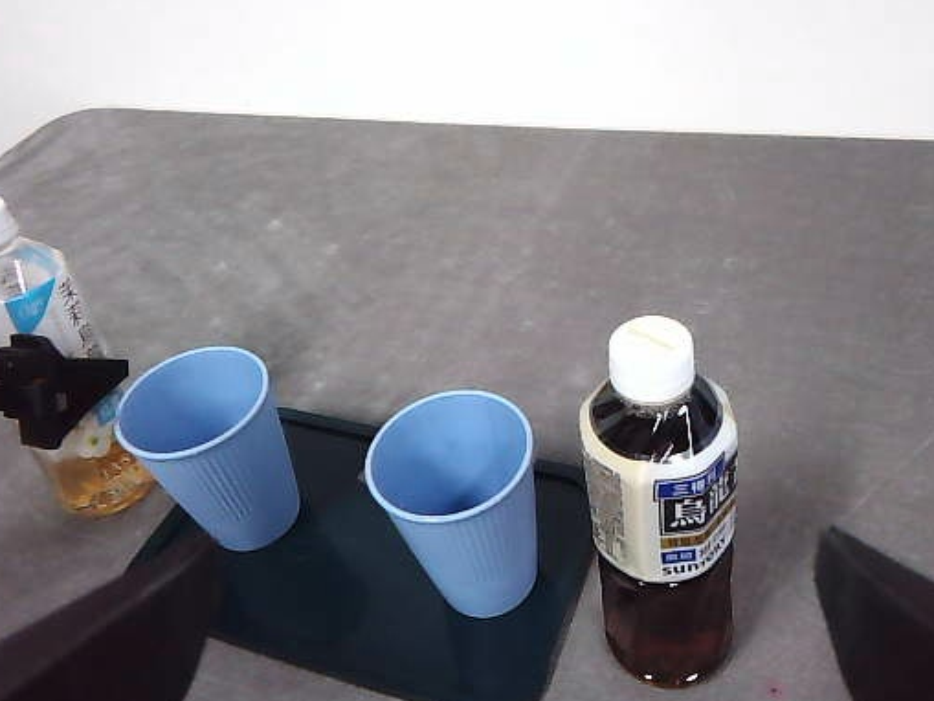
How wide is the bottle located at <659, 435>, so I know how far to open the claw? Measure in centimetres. 5.9 centimetres
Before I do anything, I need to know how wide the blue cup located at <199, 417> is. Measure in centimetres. 7.5 centimetres
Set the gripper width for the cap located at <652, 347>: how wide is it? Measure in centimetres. 2.9 centimetres
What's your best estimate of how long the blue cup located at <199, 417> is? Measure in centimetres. 11.9 centimetres
